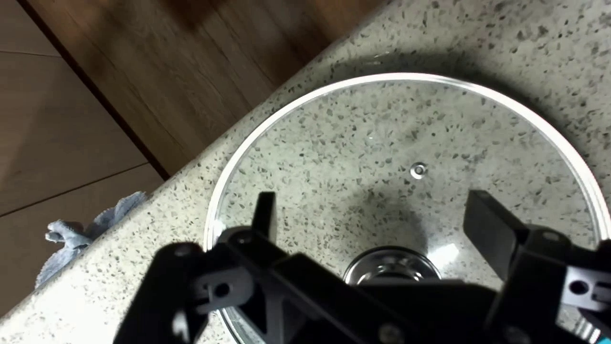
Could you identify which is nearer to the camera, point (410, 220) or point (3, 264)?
point (410, 220)

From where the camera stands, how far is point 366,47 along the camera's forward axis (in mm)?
216

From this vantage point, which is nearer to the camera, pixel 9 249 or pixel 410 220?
pixel 410 220

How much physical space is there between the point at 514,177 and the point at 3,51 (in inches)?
46.49

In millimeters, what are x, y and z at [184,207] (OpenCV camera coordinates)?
(-93, 26, 265)

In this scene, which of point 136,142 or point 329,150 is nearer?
point 329,150

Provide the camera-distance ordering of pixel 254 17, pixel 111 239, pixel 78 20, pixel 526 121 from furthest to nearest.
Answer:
pixel 78 20 → pixel 254 17 → pixel 111 239 → pixel 526 121

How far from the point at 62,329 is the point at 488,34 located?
40.8 centimetres

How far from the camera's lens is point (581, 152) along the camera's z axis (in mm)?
211

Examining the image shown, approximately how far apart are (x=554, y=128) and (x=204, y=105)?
3.485 ft

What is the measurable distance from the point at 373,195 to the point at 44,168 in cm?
84.5

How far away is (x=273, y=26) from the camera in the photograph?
3.425 feet

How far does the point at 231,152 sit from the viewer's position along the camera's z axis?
0.816 feet

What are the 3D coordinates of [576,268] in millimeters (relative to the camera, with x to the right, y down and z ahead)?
(83, 30, 108)

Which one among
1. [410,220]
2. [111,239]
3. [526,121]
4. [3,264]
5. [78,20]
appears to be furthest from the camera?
[78,20]

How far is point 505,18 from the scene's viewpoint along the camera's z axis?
0.200 m

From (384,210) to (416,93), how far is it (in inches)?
3.12

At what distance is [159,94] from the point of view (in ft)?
3.780

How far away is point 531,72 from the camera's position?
204 millimetres

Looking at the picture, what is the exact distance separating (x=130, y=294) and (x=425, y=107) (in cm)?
27.4

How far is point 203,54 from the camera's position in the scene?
3.610ft

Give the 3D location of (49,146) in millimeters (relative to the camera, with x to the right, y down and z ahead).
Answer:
(-615, -62, 834)

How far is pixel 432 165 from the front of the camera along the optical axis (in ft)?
0.741
